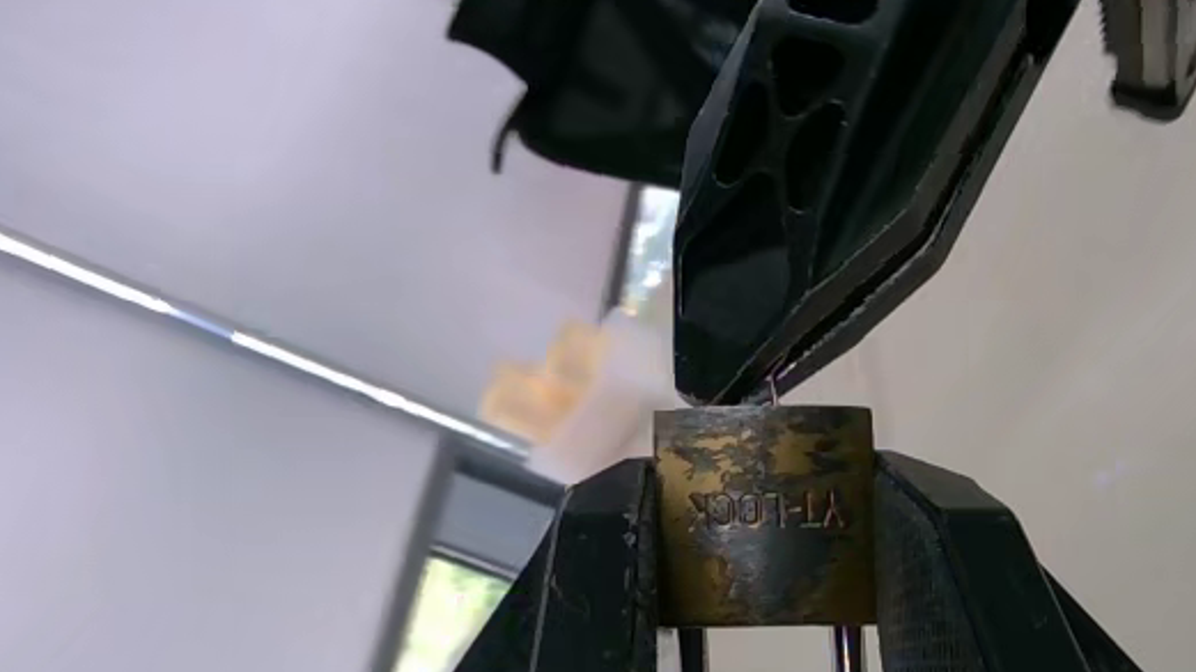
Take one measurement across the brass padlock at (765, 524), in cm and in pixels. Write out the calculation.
Actual span: about 2.3 cm
Edge pixels: (763, 406), (767, 624)
Span in pixels = sqrt((767 - 763)^2 + (624 - 406)^2) = 218 px
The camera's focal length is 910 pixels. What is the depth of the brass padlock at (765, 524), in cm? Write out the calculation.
Distance = focal length * actual span / span in pixels = 910 * 2.3 / 218 = 9.6 cm
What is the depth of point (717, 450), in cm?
9.8
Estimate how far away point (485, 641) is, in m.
0.070
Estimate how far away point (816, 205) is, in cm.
9.6
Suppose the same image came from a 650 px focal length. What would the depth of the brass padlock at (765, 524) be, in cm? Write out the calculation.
Distance = focal length * actual span / span in pixels = 650 * 2.3 / 218 = 6.9 cm
